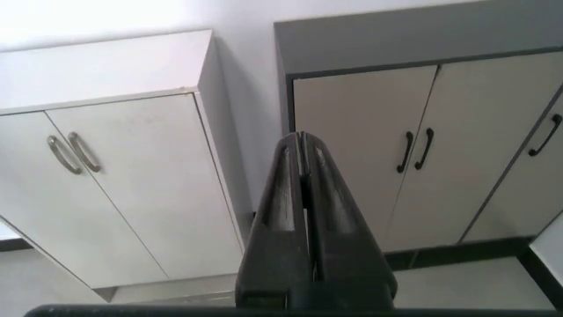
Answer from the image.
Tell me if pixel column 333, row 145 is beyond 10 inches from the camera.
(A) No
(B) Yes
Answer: (B)
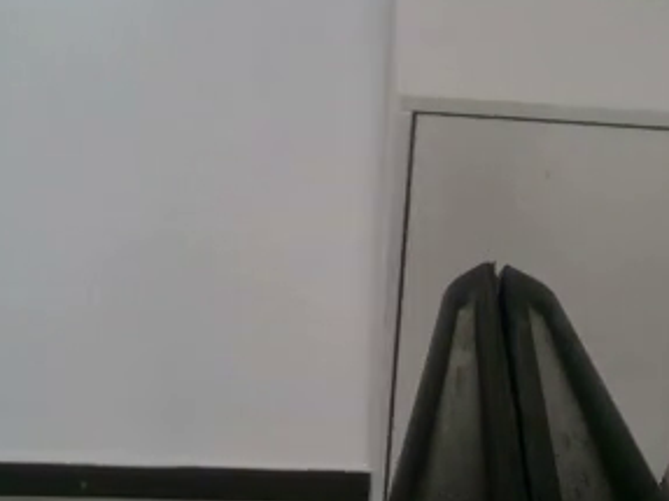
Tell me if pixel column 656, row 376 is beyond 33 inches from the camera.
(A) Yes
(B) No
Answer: (B)
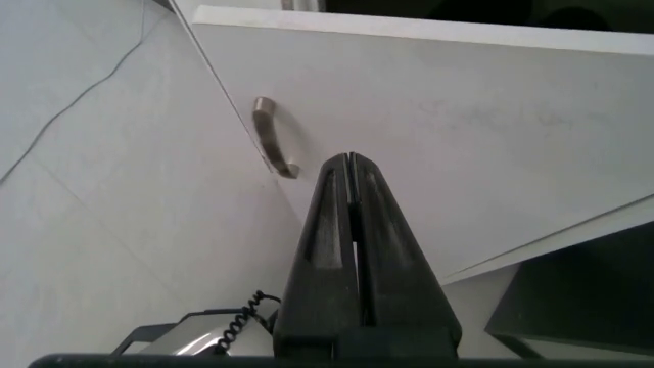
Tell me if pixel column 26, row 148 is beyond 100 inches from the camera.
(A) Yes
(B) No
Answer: (B)
